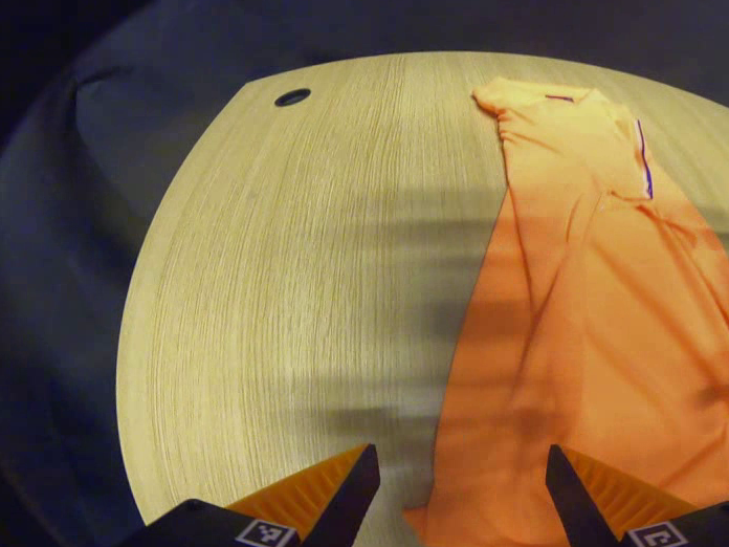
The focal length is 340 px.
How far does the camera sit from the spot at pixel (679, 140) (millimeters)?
296 millimeters

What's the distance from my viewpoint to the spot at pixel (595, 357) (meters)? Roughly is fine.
0.19 meters

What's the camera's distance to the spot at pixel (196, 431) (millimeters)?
243 millimeters

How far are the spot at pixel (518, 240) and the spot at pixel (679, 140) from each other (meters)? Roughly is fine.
0.38 meters

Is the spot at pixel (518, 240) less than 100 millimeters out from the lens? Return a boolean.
false

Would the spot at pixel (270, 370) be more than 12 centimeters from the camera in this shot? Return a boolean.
true

